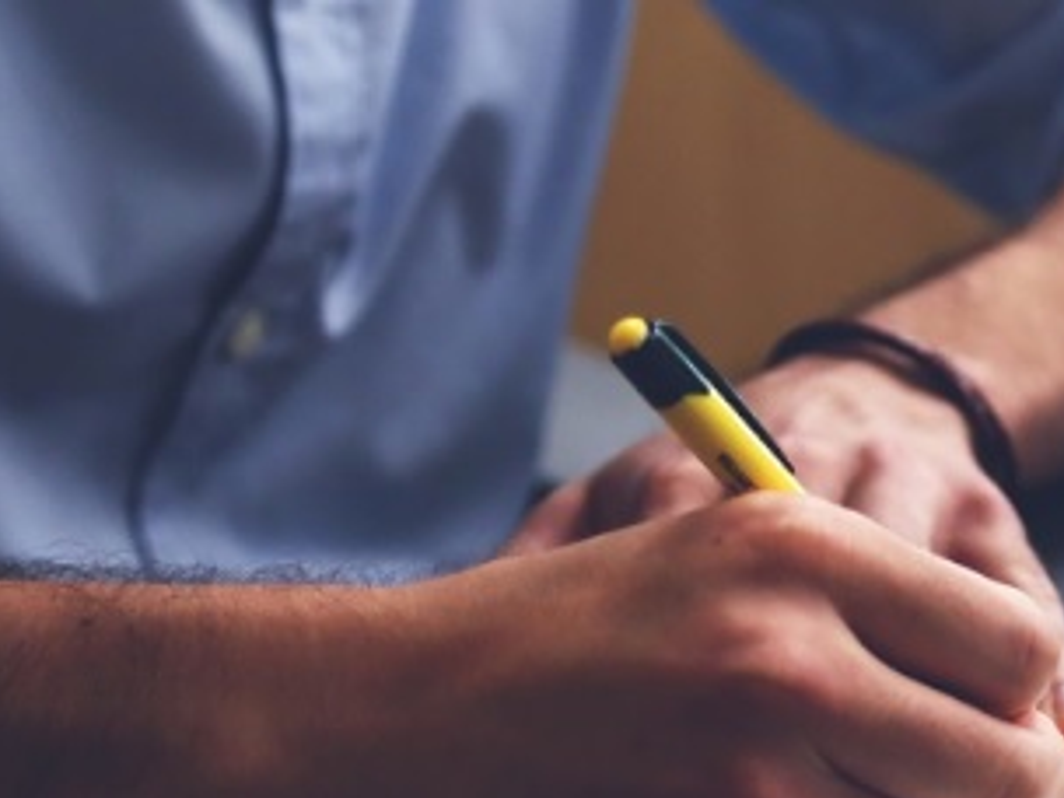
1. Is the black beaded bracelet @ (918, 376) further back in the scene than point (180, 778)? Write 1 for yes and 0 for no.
1
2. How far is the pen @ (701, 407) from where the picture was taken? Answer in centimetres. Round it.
It's 79 centimetres away.
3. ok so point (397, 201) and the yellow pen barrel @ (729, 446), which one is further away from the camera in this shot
point (397, 201)
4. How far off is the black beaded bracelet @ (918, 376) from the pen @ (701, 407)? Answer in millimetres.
Best guess: 202 millimetres.
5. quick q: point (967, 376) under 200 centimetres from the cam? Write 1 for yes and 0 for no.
1
